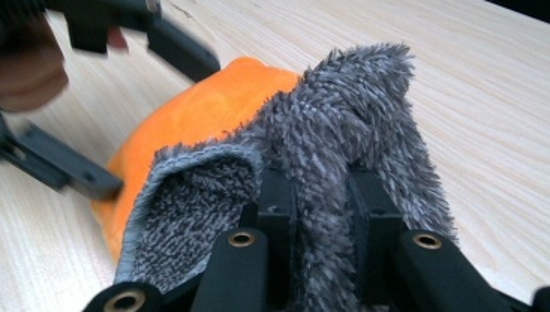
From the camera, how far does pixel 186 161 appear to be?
9.5 cm

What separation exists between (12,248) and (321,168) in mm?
213

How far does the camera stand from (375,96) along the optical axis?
9.4 centimetres

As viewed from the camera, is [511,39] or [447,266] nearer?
[447,266]

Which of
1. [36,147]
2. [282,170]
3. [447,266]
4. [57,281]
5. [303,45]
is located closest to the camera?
[447,266]

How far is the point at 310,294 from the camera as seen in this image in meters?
0.074

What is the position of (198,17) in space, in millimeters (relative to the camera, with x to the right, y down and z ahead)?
(-92, -167, 396)

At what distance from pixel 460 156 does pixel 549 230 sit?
74 mm

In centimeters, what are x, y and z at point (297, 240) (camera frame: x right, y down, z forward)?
(0.6, 2.1, 8.0)

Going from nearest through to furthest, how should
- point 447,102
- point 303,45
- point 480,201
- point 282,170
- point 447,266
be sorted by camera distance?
point 447,266, point 282,170, point 480,201, point 447,102, point 303,45

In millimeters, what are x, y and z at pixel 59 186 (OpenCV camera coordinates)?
(-87, 12, 132)

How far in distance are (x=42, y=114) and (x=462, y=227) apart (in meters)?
0.337

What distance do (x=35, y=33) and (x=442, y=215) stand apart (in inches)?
8.15

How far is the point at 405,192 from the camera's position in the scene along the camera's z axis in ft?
0.328

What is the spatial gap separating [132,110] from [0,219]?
120mm

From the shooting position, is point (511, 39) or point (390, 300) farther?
point (511, 39)

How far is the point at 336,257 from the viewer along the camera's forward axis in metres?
0.077

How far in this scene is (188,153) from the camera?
3.76 inches

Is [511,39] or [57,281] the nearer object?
[57,281]

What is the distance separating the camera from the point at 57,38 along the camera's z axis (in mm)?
357

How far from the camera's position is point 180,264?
94 millimetres

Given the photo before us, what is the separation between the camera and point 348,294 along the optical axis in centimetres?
7.5

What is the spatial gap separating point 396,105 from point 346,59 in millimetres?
20
